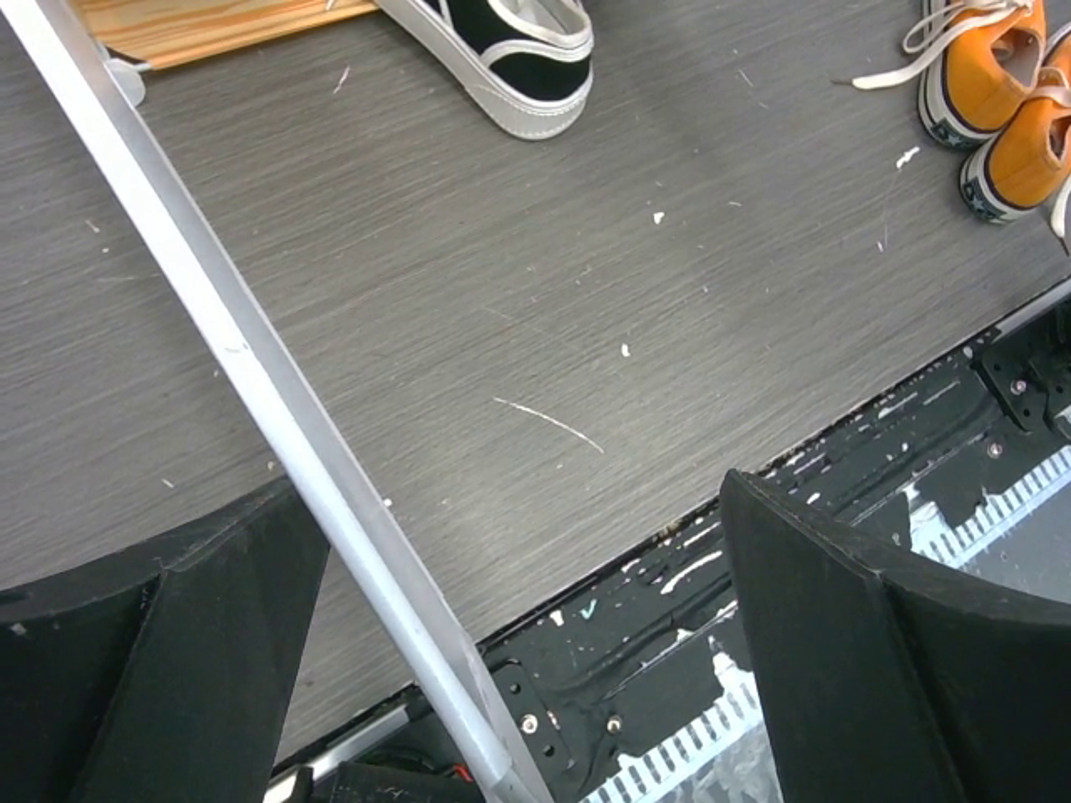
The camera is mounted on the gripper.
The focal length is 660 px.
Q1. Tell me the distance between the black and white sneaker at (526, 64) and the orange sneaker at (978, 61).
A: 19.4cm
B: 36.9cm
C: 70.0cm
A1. B

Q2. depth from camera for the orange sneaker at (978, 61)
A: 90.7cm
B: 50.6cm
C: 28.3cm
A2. B

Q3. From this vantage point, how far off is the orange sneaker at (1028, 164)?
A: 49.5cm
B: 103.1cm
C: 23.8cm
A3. A

